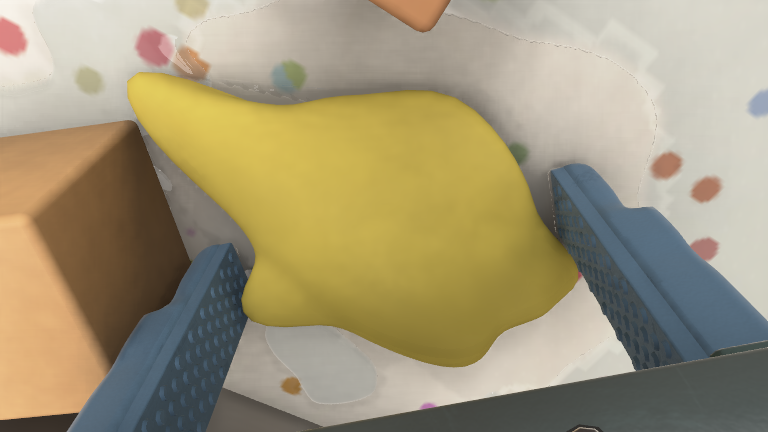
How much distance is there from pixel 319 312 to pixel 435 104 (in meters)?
0.060

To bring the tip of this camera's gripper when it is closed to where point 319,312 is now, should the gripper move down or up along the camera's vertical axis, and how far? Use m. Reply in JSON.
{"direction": "down", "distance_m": 0.019}

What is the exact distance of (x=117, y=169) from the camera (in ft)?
0.411

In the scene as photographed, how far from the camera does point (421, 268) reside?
13.1cm

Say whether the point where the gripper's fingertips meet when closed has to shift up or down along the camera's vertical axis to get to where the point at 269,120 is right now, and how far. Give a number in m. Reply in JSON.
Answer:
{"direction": "up", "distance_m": 0.027}

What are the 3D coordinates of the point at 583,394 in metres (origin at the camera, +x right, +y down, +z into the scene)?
(0.022, 0.020, 0.061)

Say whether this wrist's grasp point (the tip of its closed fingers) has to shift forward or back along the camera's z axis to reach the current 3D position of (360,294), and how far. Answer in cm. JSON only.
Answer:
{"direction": "back", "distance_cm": 2.1}

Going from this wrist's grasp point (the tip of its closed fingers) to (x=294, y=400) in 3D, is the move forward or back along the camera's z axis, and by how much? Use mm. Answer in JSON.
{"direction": "forward", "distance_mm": 37}

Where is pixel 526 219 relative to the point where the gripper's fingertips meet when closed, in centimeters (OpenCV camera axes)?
(3.4, -0.5, -1.4)

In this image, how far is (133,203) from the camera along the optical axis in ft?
0.428

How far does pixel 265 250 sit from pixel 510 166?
0.209ft

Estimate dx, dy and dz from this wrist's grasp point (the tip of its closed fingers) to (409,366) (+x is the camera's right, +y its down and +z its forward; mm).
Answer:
(6, 44, 29)

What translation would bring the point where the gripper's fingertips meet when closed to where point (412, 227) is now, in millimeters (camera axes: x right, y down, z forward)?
(4, -3, -22)

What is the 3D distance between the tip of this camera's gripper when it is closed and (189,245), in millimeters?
59

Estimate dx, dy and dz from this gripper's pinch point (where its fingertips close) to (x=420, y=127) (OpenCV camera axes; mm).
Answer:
(6, -26, -29)

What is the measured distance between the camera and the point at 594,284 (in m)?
0.119

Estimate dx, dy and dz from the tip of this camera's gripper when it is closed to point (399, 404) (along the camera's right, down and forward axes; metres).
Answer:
(0.003, 0.060, 0.038)

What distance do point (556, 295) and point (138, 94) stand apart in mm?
117

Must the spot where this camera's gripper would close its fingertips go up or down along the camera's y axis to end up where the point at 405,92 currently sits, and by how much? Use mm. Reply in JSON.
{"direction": "up", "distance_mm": 34}

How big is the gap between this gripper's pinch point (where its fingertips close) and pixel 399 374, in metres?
0.057
